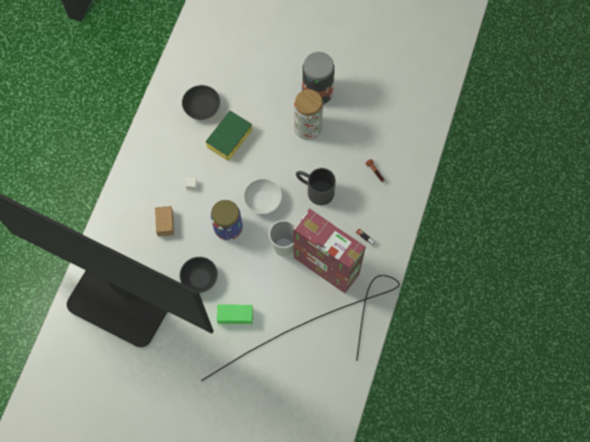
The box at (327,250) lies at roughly 6 ft from the camera.
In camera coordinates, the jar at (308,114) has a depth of 7 ft.
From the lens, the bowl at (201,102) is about 7 ft away.
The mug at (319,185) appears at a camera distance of 7 ft.
